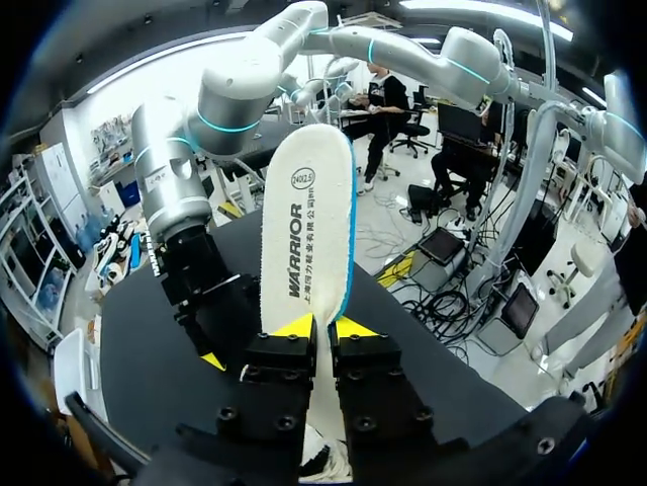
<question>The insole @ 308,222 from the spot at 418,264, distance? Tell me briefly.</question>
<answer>They're about 1.071 m apart.</answer>
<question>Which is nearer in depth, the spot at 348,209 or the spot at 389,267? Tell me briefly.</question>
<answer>Going with the spot at 348,209.</answer>
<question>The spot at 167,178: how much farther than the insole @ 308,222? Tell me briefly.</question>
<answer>Estimated 0.081 m.</answer>
